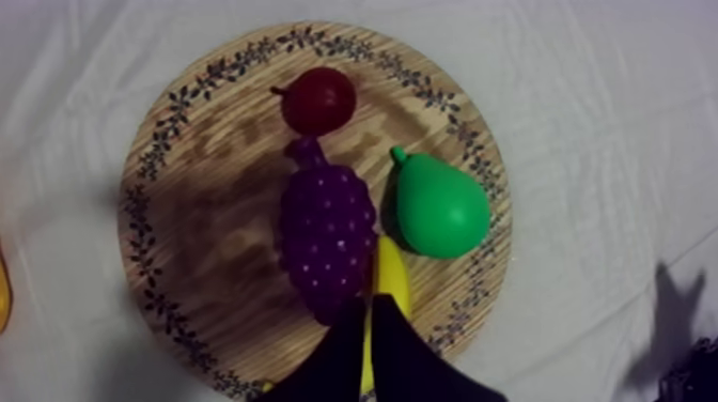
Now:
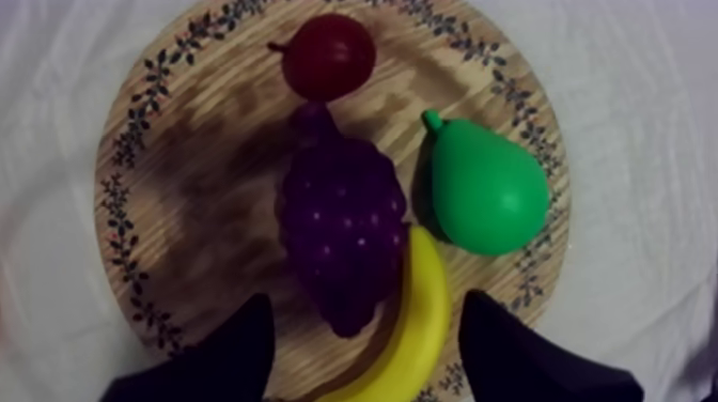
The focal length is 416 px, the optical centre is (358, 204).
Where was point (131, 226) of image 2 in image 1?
[150, 229]
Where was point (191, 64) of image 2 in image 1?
[208, 100]
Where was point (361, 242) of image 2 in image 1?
[340, 243]
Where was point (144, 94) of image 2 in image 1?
[167, 121]
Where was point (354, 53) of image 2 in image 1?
[339, 99]
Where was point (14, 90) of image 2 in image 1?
[46, 106]
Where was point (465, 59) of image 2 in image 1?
[426, 106]
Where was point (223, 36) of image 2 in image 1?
[235, 79]
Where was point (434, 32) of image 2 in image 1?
[402, 84]
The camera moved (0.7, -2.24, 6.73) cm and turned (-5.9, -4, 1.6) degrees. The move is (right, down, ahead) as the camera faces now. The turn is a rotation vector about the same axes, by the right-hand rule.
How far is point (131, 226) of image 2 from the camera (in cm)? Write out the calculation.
Match in image 1: (150, 229)
Lens distortion: too large to triangulate
Estimated depth ≈ 25.0 cm
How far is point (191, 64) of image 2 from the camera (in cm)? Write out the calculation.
Match in image 1: (208, 100)
Lens distortion: too large to triangulate
Estimated depth ≈ 25.1 cm
